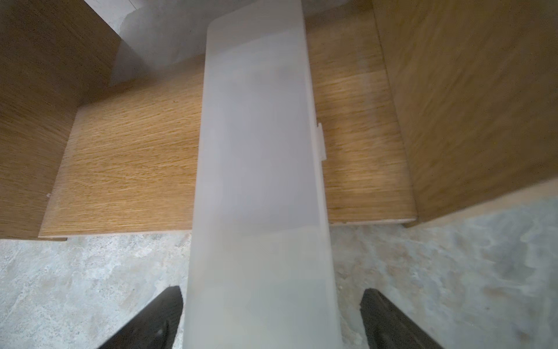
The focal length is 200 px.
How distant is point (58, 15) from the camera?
0.213 m

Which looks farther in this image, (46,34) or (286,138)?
(46,34)

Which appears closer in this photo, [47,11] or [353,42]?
[353,42]

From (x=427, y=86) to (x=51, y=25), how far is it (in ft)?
1.124

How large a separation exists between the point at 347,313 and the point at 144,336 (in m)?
0.101

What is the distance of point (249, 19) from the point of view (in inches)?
5.40

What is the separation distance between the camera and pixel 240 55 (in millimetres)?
132

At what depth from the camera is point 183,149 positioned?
157 mm

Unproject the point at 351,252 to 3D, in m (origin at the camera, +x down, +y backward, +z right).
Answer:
(0.041, -0.121, 0.049)

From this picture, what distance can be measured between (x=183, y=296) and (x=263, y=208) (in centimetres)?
10.0

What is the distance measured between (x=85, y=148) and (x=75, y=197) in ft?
0.162

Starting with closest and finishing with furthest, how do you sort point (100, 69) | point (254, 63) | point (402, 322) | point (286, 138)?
point (402, 322) < point (286, 138) < point (254, 63) < point (100, 69)

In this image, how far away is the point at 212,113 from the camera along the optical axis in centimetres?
12.8

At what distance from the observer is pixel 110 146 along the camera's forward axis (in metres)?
0.189

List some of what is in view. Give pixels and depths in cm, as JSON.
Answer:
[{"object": "frosted pale grey case", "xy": [259, 151], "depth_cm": 10.9}]

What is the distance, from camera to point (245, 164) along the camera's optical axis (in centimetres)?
11.1

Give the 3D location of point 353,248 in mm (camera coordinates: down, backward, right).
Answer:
(38, -121, 51)

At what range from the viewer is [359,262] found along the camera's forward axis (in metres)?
0.118
